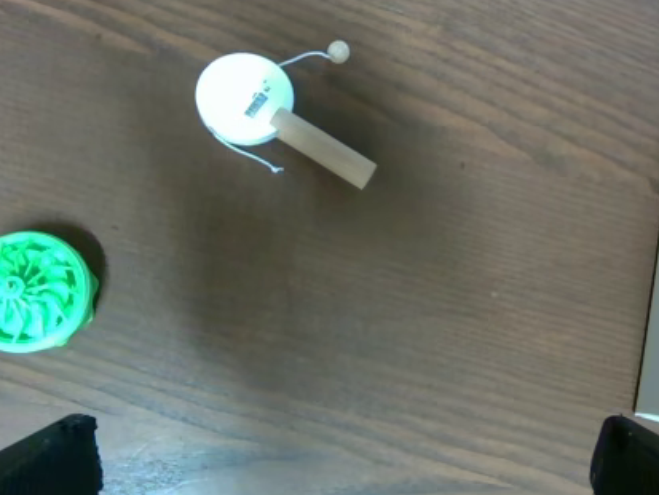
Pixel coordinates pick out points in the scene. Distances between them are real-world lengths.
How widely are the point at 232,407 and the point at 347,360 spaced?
0.061m

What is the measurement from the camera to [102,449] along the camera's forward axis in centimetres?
23.4

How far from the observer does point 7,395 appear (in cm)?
23.1

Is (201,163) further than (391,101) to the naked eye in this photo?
No

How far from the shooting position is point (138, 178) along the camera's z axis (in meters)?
0.261

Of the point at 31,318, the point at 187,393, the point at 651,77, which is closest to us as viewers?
the point at 31,318

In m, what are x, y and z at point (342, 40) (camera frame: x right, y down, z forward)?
(0.007, -0.113, 0.287)

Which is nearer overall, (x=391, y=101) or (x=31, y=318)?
(x=31, y=318)

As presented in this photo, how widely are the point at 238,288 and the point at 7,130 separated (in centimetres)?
13.5

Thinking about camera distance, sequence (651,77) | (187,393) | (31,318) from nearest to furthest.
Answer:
1. (31,318)
2. (187,393)
3. (651,77)

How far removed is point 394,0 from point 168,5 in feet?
0.421

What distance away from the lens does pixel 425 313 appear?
27.3 cm

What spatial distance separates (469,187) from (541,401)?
0.123 m

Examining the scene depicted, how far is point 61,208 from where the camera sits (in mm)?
251

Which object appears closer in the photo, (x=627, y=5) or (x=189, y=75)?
(x=189, y=75)

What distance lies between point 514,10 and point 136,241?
262mm

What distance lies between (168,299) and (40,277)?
5.6cm

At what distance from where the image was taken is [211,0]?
286 mm

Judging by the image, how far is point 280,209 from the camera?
27.0 cm

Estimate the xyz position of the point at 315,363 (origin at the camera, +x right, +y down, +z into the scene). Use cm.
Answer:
(-0.7, 5.8, 25.8)

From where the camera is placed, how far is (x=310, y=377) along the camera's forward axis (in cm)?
25.6

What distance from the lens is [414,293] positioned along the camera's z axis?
274 mm

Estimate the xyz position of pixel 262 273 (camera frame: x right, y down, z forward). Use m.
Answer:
(-0.034, 0.013, 0.262)
